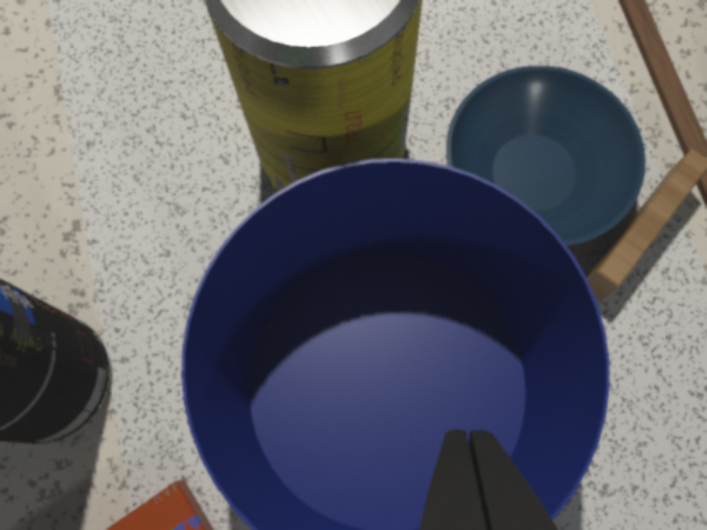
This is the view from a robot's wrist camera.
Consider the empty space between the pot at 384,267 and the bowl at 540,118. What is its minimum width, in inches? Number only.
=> 0.6
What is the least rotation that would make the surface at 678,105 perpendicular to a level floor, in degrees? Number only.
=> 89
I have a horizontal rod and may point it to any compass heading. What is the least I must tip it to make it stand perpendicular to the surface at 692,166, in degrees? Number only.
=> 89
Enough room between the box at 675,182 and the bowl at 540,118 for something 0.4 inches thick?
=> no
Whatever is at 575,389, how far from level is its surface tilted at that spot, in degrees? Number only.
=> 85
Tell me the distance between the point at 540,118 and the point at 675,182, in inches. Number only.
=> 2.5
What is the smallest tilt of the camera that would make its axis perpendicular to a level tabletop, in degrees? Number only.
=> 17
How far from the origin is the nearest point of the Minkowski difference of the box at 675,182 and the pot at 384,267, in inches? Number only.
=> 1.4
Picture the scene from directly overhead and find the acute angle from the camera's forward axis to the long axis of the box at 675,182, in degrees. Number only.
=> 43
